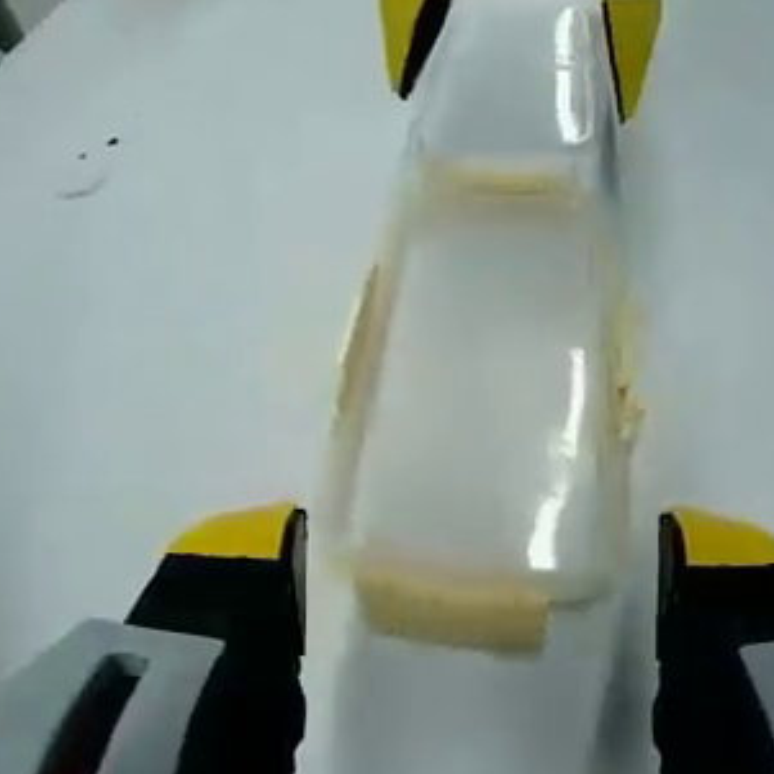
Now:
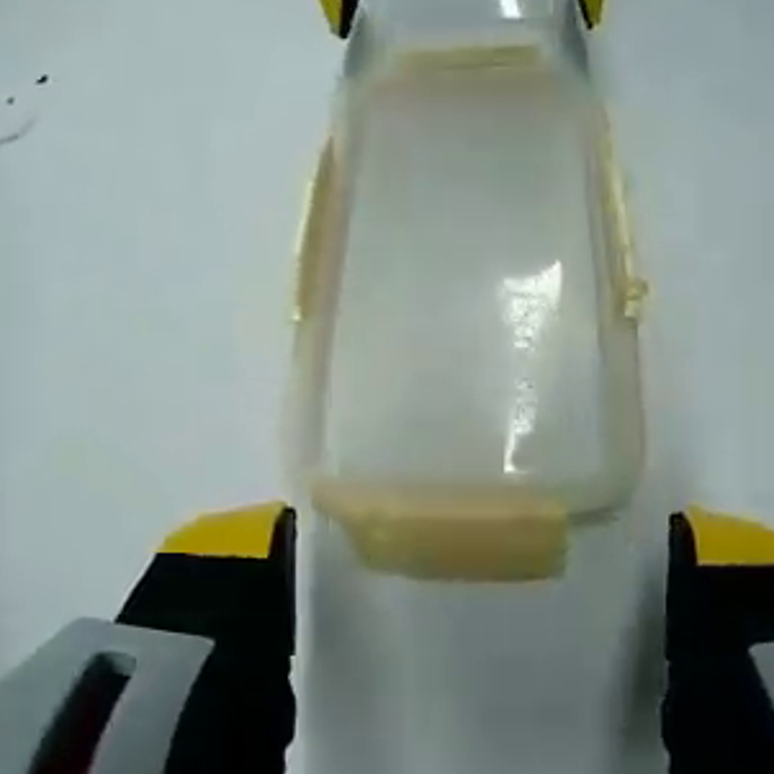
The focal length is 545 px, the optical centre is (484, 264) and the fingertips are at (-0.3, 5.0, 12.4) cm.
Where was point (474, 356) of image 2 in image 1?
[488, 462]
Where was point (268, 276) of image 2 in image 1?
[315, 371]
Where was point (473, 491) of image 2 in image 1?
[472, 574]
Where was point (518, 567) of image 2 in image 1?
[505, 641]
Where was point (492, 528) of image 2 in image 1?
[485, 606]
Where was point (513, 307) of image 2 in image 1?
[526, 421]
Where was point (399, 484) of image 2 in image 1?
[411, 562]
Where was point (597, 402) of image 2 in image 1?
[590, 511]
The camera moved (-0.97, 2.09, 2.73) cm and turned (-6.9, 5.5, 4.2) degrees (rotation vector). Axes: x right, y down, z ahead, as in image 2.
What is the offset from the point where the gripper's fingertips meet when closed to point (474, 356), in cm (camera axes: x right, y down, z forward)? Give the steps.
Same point in image 1: (488, 462)
Lens distortion: too large to triangulate
Estimated depth ≈ 17.4 cm
Right of the camera = (x − centre x) × depth ÷ focal length = (474 − 484) × 17.4 ÷ 545 = -0.3 cm
Down from the camera = (y − centre y) × depth ÷ focal length = (356 − 264) × 17.4 ÷ 545 = 2.9 cm
Offset = (right, down, depth) − fingertips = (-0.3, 2.9, 17.4) − (-0.3, 5.0, 12.4) = (0.0, -2.1, 5.0) cm
Between the fingers? no
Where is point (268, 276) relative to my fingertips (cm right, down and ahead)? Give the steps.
Same point in image 1: (315, 371)
Lens distortion: too large to triangulate
Estimated depth ≈ 19.4 cm
Right of the camera ≈ -8.1 cm
Down from the camera ≈ 0.4 cm
Offset = (right, down, depth) − fingertips = (-8.1, 0.4, 19.4) − (-0.3, 5.0, 12.4) = (-7.8, -4.6, 7.0) cm
Between the fingers? no
